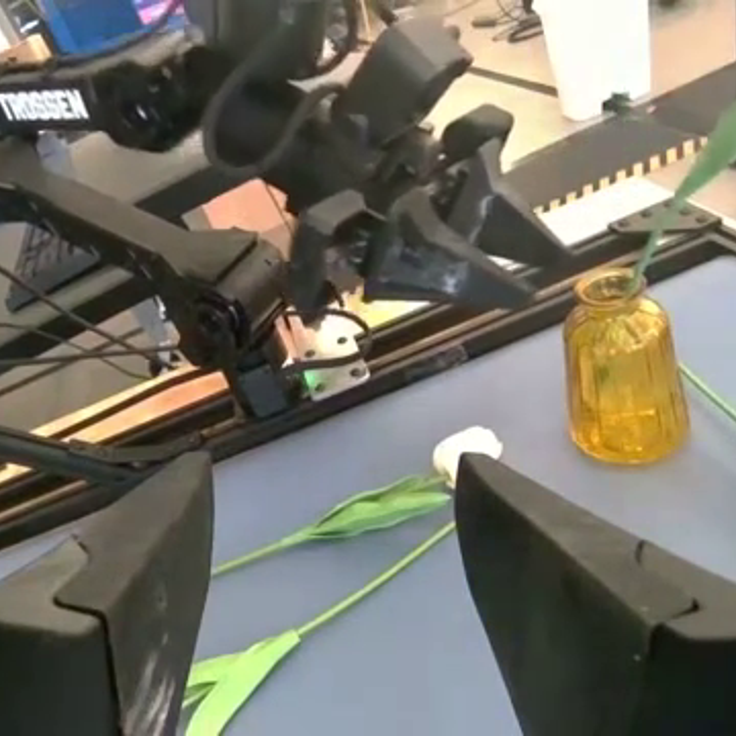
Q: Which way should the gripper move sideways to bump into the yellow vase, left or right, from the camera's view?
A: Right
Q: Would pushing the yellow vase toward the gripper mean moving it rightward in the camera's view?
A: No
